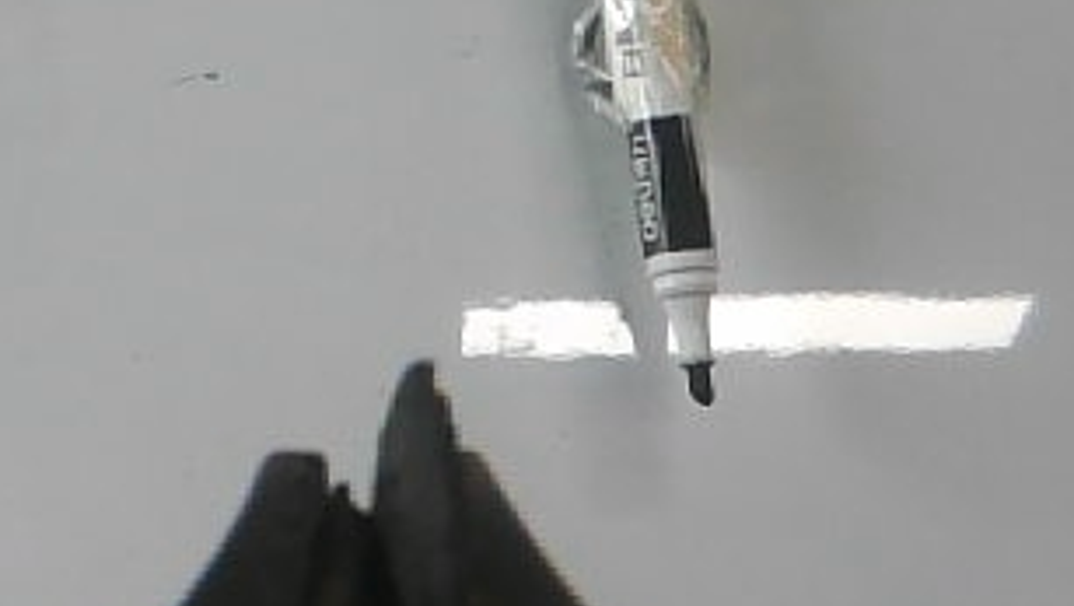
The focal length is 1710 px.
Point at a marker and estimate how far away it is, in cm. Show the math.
Location: (638, 40)
Edges: (590, 87), (706, 81)
Span in the image = √((706 - 590)² + (87 - 81)²) = 116 px
Real span ≈ 2.6 cm
Depth = focal length × real span / span in the image = 1710 × 2.6 / 116 = 38.3 cm
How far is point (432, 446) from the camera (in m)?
0.117
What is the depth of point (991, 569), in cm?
36.3
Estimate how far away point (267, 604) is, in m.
0.099
